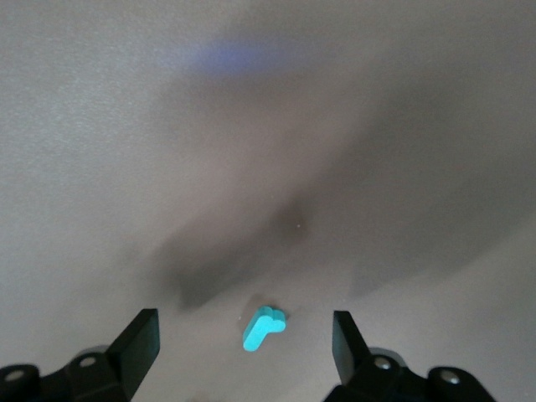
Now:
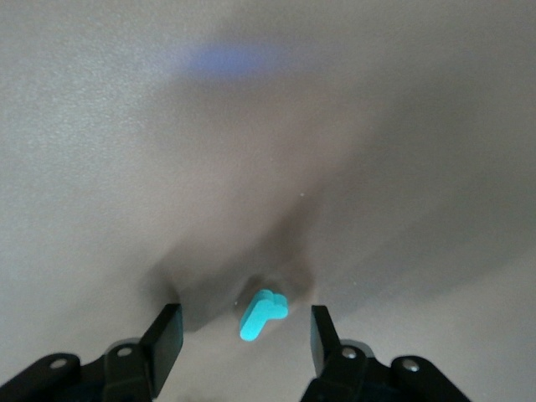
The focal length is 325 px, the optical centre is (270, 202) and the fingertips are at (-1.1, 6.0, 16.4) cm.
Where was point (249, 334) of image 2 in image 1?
[251, 345]
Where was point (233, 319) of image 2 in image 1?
[236, 331]
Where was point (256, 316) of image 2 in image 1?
[257, 330]
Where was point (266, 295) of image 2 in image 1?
[266, 311]
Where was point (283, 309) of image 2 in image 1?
[281, 323]
